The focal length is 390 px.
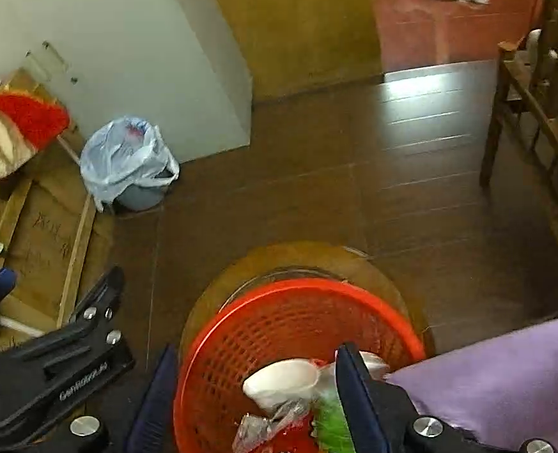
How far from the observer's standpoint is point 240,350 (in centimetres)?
36.4

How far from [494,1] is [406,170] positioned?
64.35 inches

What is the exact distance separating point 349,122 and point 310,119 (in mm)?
136

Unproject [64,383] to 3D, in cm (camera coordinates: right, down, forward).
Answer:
(-9.2, 6.7, 14.2)

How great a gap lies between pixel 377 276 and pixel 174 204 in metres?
0.86

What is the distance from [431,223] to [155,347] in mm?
791

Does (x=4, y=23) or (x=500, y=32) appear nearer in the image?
(x=4, y=23)

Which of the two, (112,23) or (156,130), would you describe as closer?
(112,23)

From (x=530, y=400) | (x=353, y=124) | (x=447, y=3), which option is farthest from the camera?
(x=447, y=3)

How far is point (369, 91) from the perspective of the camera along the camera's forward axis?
1.34m

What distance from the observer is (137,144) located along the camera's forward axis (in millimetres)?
1148

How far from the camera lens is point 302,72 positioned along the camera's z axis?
1.45 metres

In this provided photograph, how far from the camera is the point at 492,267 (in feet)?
2.80

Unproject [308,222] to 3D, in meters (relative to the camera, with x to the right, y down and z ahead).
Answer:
(0.079, -0.011, 1.063)

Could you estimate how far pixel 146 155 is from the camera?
3.398ft

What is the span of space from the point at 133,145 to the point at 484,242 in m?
1.04

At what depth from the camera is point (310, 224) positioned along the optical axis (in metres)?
1.06

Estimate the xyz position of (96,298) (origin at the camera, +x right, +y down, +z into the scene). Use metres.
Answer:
(-0.099, 0.038, 0.195)

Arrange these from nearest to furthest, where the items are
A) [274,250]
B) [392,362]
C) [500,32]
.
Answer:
[392,362] < [274,250] < [500,32]

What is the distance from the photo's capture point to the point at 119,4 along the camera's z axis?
0.81 m

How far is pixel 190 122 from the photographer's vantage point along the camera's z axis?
1177 millimetres

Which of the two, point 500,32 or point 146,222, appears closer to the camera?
point 146,222

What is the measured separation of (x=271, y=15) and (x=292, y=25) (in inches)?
3.26
